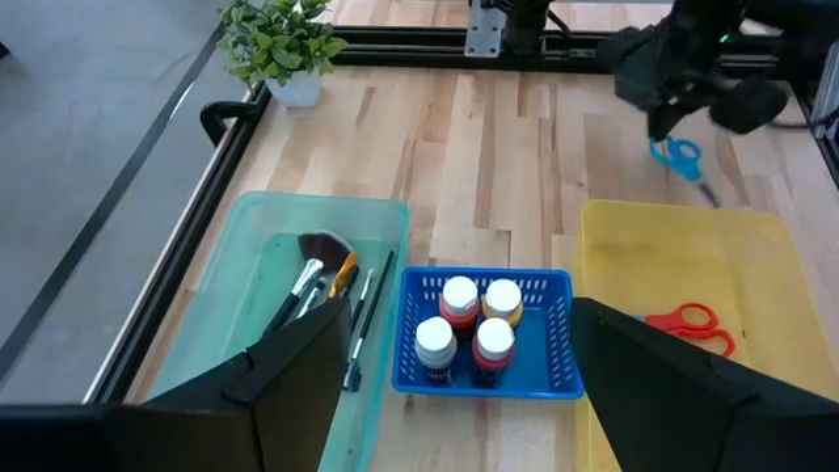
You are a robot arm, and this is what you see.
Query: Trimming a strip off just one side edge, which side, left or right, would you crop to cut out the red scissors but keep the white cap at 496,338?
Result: Right.
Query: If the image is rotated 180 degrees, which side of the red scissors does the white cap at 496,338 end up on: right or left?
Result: Right.
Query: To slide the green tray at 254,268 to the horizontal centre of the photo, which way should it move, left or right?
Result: Right.
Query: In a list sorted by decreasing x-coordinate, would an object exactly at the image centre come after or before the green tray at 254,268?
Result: Before.
